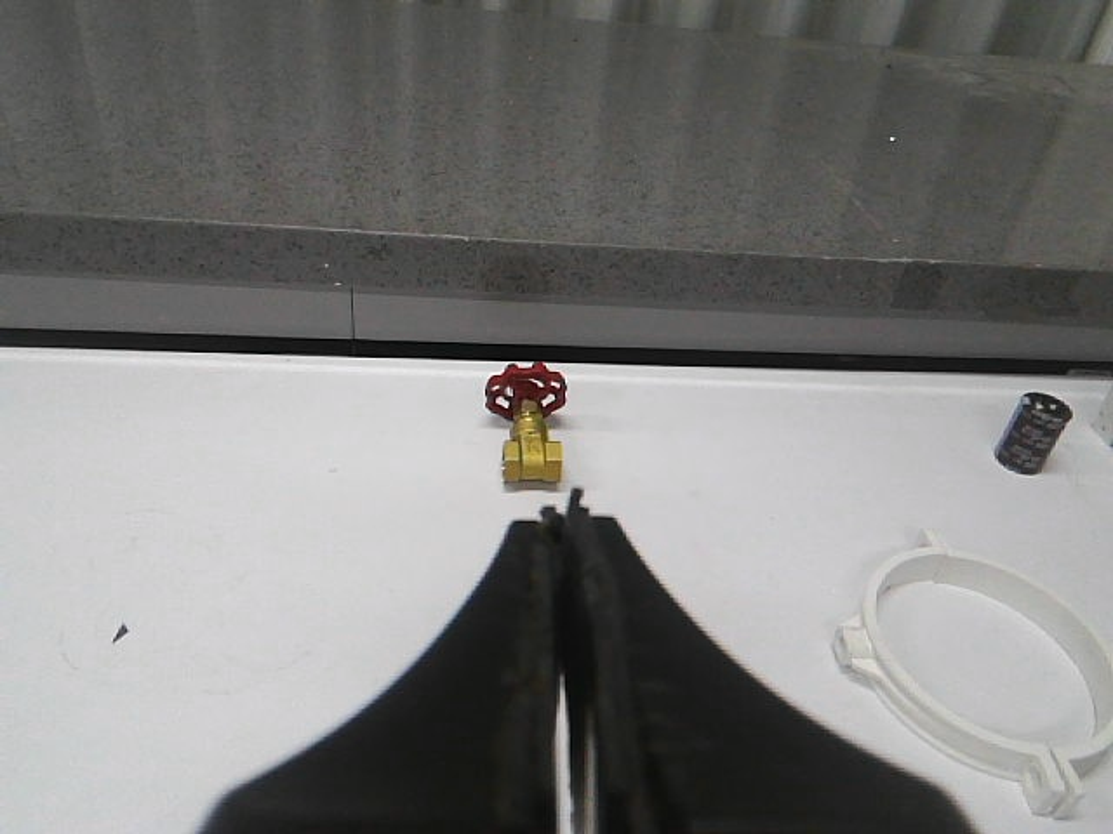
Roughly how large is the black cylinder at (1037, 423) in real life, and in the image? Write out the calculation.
Physical size ≈ 5.4 cm
Endpoints: (1014, 471), (1051, 396)
Size in pixels = √((1051 - 1014)² + (471 - 396)²) = 84 px
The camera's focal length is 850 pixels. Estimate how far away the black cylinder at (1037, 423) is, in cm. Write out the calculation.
Depth = focal length · physical size / size in pixels = 850 · 5.4 / 84 = 54.6 cm
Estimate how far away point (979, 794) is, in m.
0.37
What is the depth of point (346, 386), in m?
0.57
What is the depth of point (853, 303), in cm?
60.1
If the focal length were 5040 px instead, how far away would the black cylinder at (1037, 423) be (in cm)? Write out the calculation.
Depth = focal length · physical size / size in pixels = 5040 · 5.4 / 84 = 324.0 cm
